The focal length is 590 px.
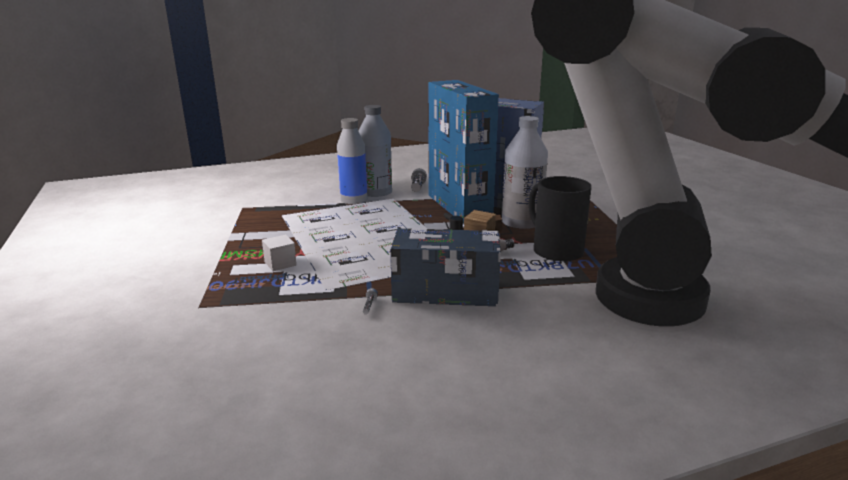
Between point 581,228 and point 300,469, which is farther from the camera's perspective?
point 581,228

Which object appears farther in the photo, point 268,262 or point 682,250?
point 268,262

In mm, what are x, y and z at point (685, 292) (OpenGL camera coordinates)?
(316, -63, -718)

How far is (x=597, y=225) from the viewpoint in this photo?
3.283 ft

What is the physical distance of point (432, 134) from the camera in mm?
1071

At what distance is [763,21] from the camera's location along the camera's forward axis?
3.137 m

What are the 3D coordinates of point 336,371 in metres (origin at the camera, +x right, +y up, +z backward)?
(-0.094, -0.141, -0.637)

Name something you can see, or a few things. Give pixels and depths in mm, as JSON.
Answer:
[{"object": "cube", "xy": [279, 252], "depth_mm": 847}, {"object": "bolt", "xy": [418, 179], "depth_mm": 1156}]

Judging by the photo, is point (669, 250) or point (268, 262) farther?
point (268, 262)

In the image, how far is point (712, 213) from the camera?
1049 millimetres

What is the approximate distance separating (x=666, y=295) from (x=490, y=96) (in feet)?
1.358

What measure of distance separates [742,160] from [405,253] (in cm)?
97.9

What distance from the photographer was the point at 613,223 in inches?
39.69

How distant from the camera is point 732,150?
3.431 meters

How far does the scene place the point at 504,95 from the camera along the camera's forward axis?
4000mm

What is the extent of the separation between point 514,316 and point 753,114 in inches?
13.44

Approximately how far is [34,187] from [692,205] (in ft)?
9.931

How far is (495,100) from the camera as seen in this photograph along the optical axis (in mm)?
944
